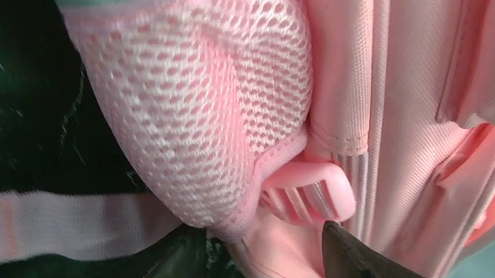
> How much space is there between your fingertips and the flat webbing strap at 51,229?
85 mm
